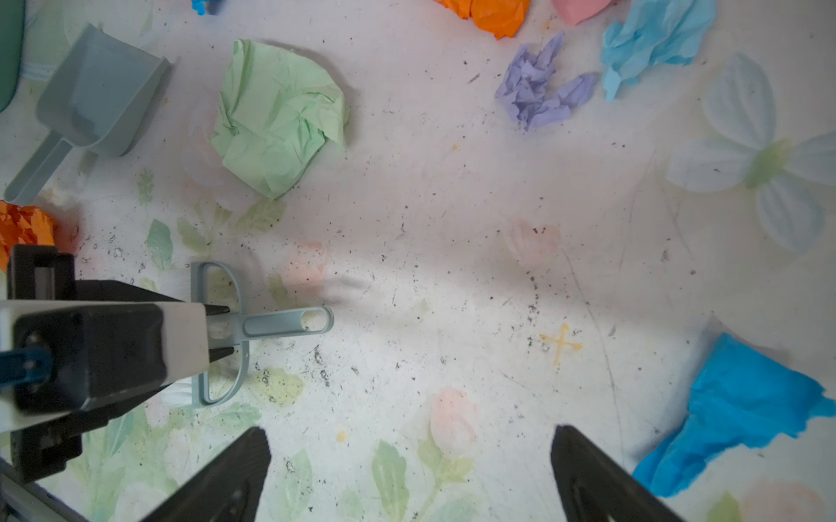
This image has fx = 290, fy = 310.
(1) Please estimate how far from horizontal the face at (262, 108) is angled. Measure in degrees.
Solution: 5
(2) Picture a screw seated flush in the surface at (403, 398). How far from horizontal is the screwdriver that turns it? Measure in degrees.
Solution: 90
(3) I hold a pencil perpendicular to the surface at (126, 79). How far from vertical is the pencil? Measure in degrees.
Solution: 0
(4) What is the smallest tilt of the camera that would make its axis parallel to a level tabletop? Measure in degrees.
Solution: 76
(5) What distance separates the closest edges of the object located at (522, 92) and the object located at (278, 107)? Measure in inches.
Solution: 4.3
